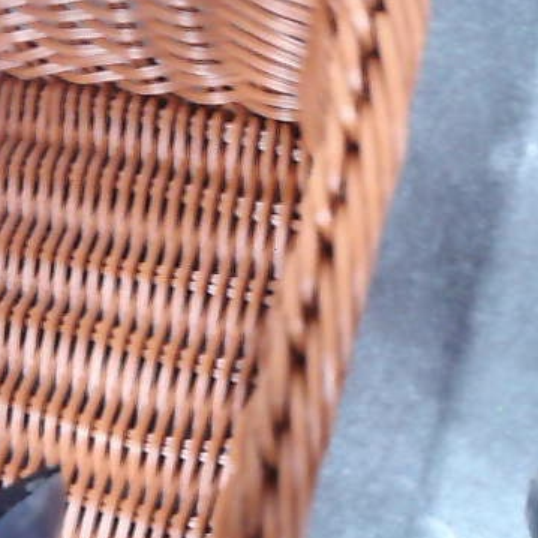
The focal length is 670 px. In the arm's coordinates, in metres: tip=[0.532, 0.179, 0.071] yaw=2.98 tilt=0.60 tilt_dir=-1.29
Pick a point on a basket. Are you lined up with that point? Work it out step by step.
Basket: at (104, 207)
Going straight down, the gripper lands at: (309, 485)
Error right in the picture ≈ -0.068 m
Error up in the picture ≈ 0.074 m
Picture right, in the arm's axes = (cos(yaw), sin(yaw)) = (cos(2.98), sin(2.98)) = (-0.987, 0.161)
Picture up, in the arm's axes = (-sin(yaw), cos(yaw)) = (-0.161, -0.987)
Move = error right × picture right + error up × picture up = -0.068 × (-0.987, 0.161) + 0.074 × (-0.161, -0.987) = (0.055, -0.084) m
Goal = tip + move = (0.532, 0.179) + (0.055, -0.084) = (0.587, 0.095) m
Length of the move = √(0.055² + (-0.084)²) = 0.100 m
Lined up (within 0.02 m)? 0.100 ≥ 0.02, so no
